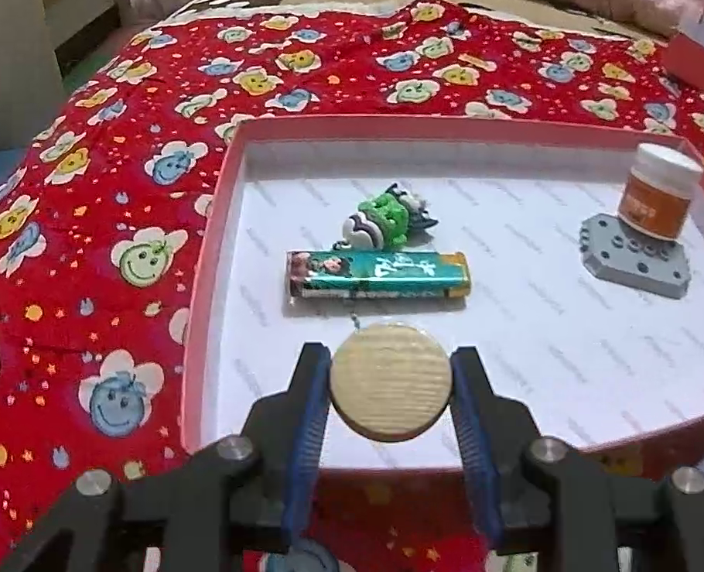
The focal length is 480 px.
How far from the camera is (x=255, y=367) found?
0.620 ft

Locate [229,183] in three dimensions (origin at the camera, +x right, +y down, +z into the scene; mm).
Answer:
(-59, -48, 218)

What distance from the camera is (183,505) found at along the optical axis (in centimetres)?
6.7

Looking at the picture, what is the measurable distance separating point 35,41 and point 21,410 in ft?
3.93

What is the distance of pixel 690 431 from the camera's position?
0.17 meters

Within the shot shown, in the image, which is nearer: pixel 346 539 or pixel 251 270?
pixel 346 539

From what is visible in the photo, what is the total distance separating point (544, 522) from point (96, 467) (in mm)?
169

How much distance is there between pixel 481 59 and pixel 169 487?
0.41 meters

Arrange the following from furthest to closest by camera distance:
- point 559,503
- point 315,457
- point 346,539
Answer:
1. point 346,539
2. point 315,457
3. point 559,503

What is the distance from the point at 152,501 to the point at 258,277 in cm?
14.8

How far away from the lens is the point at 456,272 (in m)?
0.20

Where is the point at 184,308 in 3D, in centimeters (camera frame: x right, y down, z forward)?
(-7.3, 1.1, 19.8)

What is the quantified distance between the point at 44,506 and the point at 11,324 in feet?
0.29

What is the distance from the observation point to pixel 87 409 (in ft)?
0.57

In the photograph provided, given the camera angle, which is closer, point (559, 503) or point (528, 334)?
point (559, 503)

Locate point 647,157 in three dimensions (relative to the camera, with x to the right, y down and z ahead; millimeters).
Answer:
(152, -63, 203)

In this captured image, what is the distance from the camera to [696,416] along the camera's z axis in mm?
172

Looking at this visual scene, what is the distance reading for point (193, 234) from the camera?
22.5 centimetres

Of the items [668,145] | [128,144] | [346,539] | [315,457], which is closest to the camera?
[315,457]

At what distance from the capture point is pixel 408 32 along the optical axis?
40.5 cm

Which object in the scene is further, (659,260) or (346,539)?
(659,260)

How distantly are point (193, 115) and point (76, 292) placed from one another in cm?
15.3

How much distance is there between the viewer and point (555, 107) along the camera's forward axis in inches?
12.60
